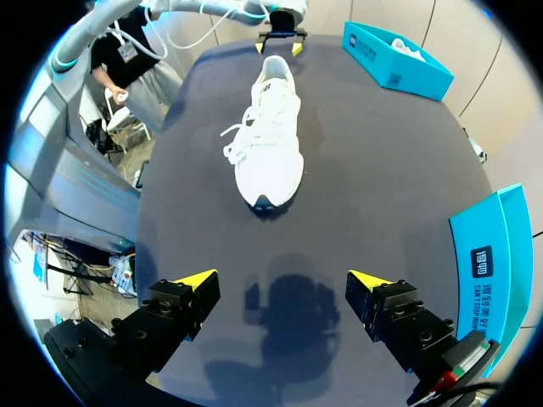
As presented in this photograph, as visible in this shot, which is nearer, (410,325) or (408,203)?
(410,325)

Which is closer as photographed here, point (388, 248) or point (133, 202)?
point (388, 248)

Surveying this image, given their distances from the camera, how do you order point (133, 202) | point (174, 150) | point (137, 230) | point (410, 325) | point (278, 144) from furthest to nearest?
point (133, 202) > point (174, 150) > point (137, 230) > point (278, 144) > point (410, 325)

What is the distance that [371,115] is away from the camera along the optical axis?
338 millimetres

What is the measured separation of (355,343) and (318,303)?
0.323 ft

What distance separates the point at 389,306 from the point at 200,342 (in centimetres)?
29.4

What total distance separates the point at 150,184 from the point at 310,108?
0.39 metres

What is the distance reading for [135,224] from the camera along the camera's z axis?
54.1cm

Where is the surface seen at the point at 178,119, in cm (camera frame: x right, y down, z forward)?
(-28.1, -24.0, 37.5)

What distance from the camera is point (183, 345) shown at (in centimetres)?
20.4

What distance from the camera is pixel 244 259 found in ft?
0.83

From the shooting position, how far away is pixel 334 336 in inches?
8.15

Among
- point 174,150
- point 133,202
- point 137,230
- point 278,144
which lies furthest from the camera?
point 133,202

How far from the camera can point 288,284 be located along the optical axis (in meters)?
0.24

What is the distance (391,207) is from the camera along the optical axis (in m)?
0.27

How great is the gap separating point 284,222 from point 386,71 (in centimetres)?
51.0

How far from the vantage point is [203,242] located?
26.5 cm

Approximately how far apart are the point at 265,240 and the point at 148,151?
1.84 metres

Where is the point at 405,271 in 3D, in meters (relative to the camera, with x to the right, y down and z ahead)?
(0.201, 0.104, 0.229)

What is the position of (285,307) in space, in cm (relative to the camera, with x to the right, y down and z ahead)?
(0.3, 14.1, 22.8)

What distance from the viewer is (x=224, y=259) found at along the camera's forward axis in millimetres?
255

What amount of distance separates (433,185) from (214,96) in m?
0.58

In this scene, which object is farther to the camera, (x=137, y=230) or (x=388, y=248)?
(x=137, y=230)
